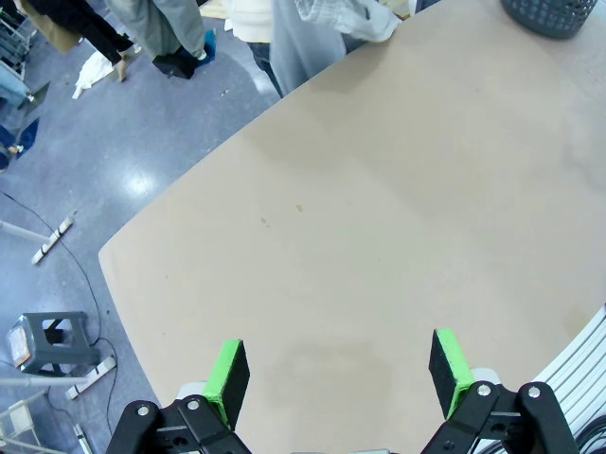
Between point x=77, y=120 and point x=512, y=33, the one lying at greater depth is point x=77, y=120.
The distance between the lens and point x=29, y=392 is 5.5 feet.
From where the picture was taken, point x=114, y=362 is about 4.9 feet away.
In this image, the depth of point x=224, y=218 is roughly 1.7 feet.
